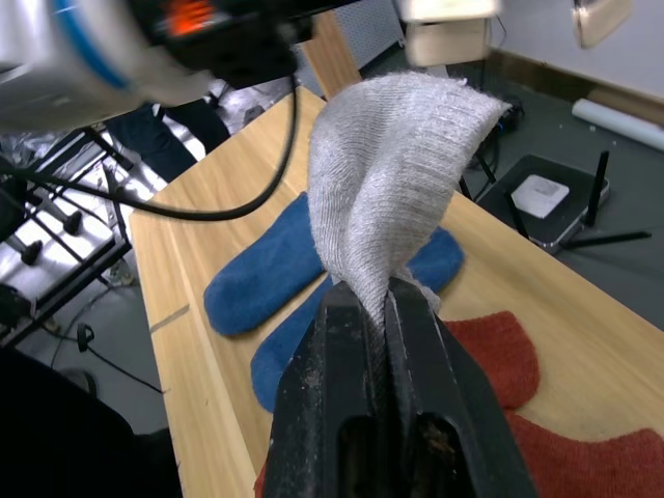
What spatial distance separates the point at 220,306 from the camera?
35.8 cm

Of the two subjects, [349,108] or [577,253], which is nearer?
[349,108]

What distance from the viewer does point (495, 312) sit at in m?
0.272

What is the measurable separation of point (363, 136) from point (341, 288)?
3.9cm

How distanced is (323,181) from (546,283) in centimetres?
22.4

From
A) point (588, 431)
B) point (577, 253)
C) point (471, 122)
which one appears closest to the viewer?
point (471, 122)

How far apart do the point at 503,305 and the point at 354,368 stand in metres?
0.237

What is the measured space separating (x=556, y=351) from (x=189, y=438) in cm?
26.9

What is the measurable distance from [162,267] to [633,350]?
43.0cm

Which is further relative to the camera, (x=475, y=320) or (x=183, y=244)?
(x=183, y=244)

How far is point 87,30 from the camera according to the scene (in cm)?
13.9

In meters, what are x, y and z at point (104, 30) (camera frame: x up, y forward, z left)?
(0.074, 0.138, 0.079)

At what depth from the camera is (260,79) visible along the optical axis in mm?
157

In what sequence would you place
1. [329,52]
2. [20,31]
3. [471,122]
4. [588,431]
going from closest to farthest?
[471,122] < [20,31] < [588,431] < [329,52]

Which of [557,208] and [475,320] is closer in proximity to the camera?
[475,320]

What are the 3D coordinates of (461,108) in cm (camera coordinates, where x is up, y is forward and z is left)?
(3.1, 9.1, -2.9)

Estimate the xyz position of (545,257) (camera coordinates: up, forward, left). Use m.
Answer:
(-0.007, 0.281, -0.146)

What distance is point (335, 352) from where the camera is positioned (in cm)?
6.6

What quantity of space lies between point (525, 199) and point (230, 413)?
3.153ft

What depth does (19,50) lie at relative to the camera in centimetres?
14.6

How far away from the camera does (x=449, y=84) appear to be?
0.311 ft

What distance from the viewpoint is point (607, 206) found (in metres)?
0.999

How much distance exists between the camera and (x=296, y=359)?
0.070 meters
